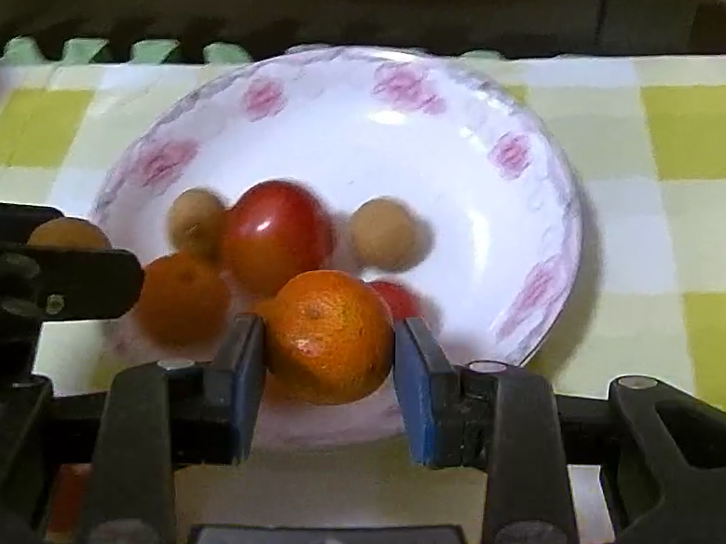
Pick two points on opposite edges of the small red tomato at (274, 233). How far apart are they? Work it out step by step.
True size: about 4.1 cm
Endpoints: (222, 263), (323, 207)
Size in the image = sqrt((323 - 222)^2 + (263 - 207)^2) = 115 px
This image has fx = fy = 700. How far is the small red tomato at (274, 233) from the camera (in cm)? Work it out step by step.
Distance from the camera = focal length * true size / size in the image = 700 * 4.1 / 115 = 25.0 cm
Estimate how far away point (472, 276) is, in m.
0.255
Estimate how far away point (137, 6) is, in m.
0.377
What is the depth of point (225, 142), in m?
0.307
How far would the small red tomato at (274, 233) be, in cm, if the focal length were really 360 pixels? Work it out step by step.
Distance from the camera = focal length * true size / size in the image = 360 * 4.1 / 115 = 12.8 cm
